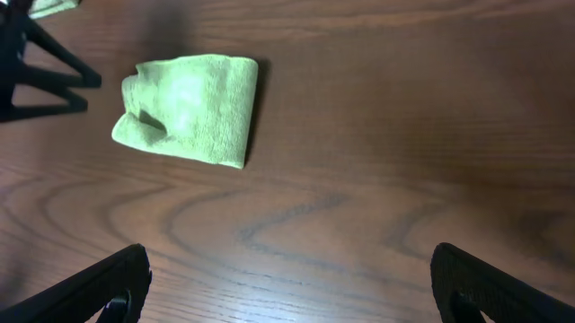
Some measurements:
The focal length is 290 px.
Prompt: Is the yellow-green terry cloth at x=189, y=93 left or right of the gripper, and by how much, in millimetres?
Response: Left by 100 mm

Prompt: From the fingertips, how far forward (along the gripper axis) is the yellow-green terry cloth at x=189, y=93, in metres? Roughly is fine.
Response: 0.23 m

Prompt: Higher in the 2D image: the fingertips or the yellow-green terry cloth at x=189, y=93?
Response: The yellow-green terry cloth at x=189, y=93

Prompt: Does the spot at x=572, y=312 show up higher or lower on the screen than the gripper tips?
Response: Lower

